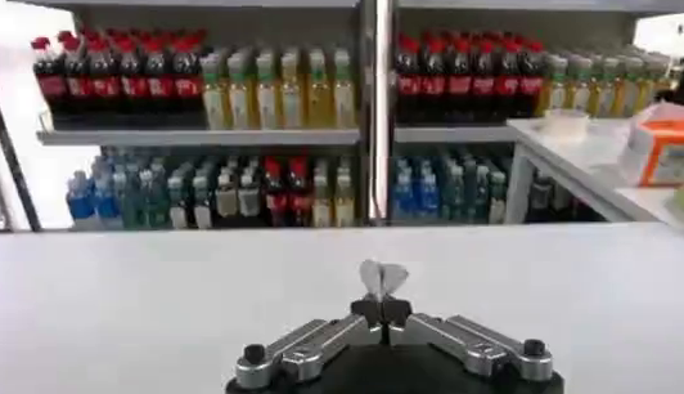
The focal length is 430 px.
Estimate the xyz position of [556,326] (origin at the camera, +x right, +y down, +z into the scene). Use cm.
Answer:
(18.4, 11.1, 34.9)

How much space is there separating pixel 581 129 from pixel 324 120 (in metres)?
0.665

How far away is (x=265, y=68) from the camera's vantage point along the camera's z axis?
3.909 ft

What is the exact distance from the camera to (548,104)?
121.1 centimetres

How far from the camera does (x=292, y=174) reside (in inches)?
50.49

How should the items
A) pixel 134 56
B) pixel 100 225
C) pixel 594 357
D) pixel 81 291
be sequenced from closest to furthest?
1. pixel 594 357
2. pixel 81 291
3. pixel 134 56
4. pixel 100 225

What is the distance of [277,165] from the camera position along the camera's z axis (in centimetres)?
128.9

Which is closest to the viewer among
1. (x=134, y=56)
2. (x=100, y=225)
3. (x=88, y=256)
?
(x=88, y=256)

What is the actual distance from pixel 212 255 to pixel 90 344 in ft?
0.480

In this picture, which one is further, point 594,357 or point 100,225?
point 100,225

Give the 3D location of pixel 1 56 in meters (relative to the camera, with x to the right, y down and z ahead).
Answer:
(-1.328, -0.548, 1.776)

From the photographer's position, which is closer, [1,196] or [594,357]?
[594,357]

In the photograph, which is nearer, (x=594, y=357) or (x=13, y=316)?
(x=594, y=357)

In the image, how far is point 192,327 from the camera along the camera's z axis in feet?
1.181

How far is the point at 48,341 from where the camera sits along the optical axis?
349 millimetres

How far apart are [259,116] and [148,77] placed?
0.303 meters

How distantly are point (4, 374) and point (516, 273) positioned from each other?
0.441 m

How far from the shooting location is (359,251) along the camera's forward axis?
1.537ft

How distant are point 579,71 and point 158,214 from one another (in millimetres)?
1302

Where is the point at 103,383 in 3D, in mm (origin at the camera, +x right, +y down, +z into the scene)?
(-170, 133, 307)

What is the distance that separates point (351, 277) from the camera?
0.423 meters

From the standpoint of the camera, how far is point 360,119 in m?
1.200

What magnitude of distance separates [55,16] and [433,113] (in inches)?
58.37
